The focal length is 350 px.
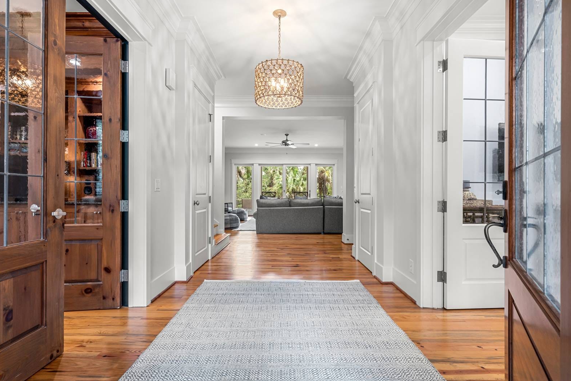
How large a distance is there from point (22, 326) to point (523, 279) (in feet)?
6.94

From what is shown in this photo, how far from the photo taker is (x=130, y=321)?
2476mm

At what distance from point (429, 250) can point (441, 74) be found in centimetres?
139

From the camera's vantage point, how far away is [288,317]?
8.38 ft

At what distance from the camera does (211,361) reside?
6.08 feet

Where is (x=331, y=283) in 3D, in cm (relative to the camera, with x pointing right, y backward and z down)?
(46, -352, 93)

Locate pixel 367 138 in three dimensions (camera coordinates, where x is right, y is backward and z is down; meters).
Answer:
(1.01, -4.34, -0.65)

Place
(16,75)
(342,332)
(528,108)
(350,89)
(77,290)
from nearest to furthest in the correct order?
(528,108), (16,75), (342,332), (77,290), (350,89)

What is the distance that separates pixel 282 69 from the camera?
3.61 meters

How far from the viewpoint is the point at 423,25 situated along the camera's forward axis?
2776mm

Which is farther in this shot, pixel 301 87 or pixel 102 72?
pixel 301 87

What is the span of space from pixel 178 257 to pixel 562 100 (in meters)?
3.44

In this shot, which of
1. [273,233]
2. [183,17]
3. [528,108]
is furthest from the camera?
[273,233]

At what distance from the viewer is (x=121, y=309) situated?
2739 mm

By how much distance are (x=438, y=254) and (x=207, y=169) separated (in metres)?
2.97

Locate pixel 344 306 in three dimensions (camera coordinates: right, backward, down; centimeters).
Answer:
(47, -279, 92)

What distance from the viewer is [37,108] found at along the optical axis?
1786 mm

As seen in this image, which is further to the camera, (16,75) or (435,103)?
(435,103)

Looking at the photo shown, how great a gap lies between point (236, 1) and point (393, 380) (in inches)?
125

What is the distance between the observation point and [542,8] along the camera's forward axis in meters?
0.94

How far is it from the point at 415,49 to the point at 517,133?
6.76ft

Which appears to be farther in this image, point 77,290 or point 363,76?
point 363,76

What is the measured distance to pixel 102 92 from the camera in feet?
8.89
